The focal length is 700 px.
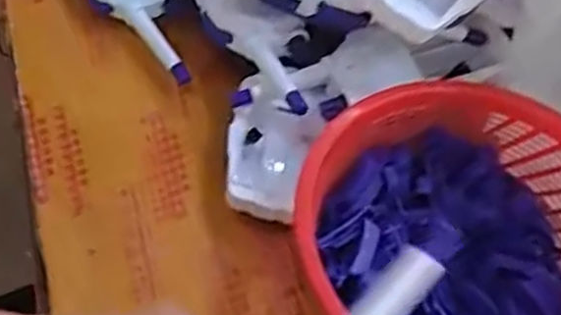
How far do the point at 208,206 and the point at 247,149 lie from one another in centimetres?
4.4

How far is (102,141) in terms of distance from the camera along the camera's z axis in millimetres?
454

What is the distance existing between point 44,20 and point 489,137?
1.006 feet

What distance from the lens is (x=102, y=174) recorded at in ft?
1.432

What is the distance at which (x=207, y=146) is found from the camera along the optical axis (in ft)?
1.530

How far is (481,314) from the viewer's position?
1.372 feet

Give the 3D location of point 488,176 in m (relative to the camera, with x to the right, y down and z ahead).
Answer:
(0.116, 0.011, 0.438)

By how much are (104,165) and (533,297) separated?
25.9cm

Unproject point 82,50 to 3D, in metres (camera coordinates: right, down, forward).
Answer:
(-0.141, -0.076, 0.482)

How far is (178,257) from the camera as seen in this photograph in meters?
0.423

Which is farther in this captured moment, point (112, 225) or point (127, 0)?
point (127, 0)

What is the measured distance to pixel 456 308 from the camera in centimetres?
42.5

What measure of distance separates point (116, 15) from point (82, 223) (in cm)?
15.5

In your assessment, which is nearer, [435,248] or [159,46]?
[435,248]

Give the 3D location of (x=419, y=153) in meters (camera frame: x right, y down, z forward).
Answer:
(0.080, -0.002, 0.448)

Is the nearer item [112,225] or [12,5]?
[112,225]

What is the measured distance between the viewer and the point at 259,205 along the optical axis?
0.418 m

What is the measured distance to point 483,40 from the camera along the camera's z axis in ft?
1.531

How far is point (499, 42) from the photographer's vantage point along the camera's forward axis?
0.462 meters

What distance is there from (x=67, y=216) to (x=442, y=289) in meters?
0.225

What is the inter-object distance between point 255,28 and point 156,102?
8.2 centimetres
